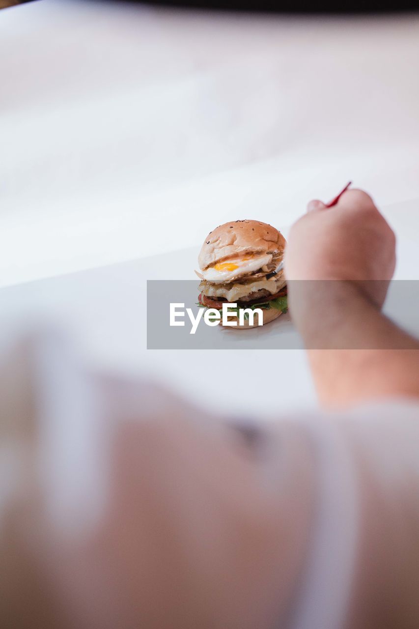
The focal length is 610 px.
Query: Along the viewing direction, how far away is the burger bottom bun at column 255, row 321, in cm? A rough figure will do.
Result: 66
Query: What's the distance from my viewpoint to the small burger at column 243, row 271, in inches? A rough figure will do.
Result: 27
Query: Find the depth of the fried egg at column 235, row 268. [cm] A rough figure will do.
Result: 68
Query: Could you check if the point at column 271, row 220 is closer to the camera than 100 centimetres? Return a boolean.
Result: True
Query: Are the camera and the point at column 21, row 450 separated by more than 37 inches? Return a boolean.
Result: False
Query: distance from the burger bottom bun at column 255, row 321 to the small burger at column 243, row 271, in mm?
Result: 57
